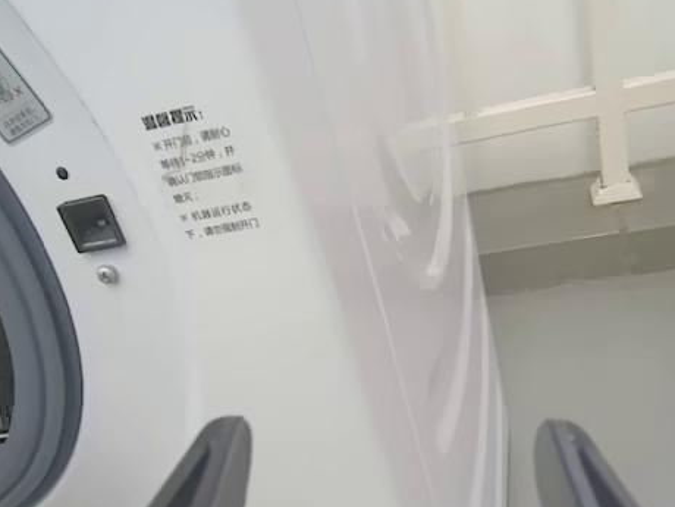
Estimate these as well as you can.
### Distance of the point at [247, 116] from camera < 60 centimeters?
Yes

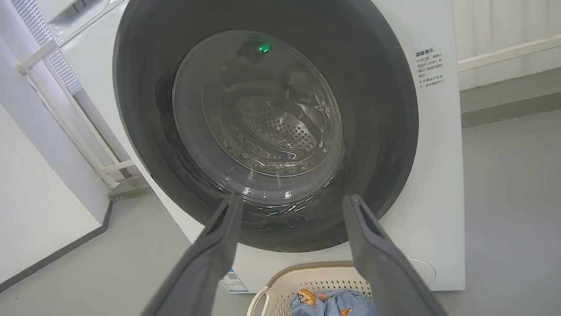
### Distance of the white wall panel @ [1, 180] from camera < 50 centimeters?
No

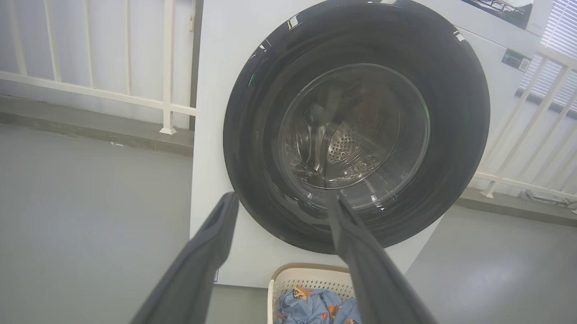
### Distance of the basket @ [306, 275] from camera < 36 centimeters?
No

